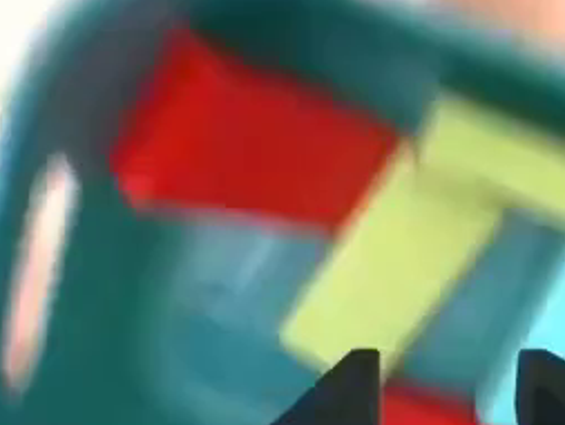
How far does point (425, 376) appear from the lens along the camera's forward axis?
202 millimetres

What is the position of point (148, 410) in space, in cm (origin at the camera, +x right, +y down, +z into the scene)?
(-3.6, 5.5, 20.2)

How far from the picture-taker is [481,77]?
170 mm

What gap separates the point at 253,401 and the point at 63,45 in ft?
0.433

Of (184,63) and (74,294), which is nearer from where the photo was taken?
(184,63)

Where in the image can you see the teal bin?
[79, 97]

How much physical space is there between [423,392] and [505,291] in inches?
1.48

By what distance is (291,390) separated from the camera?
0.208 metres

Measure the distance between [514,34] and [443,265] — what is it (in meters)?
0.059

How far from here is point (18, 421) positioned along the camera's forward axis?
150 millimetres

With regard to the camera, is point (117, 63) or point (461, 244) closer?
point (117, 63)

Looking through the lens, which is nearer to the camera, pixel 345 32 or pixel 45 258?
pixel 345 32

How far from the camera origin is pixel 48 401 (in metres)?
0.159

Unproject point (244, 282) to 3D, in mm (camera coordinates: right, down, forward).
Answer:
(-10, 19, 200)

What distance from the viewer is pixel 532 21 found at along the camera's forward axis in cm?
17.2

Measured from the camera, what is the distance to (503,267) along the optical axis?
0.190 meters

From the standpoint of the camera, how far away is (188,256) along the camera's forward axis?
19.9 centimetres

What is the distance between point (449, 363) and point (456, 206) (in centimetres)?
5.3
